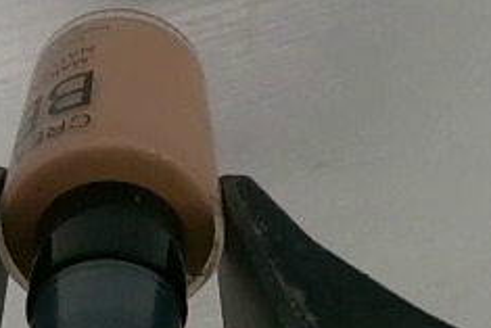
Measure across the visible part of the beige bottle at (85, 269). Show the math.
Actual size ≈ 3.2 cm
Edge pixels: (11, 269), (212, 269)
Size in the image = 212 − 11 = 201 px
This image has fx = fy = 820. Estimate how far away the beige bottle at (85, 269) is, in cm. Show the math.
Depth = focal length × actual size ÷ size in the image = 820 × 3.2 ÷ 201 = 13.1 cm
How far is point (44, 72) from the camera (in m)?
0.153
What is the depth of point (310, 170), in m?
0.243
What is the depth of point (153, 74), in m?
0.143
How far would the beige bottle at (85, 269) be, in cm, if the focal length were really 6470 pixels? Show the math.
Depth = focal length × actual size ÷ size in the image = 6470 × 3.2 ÷ 201 = 103.0 cm
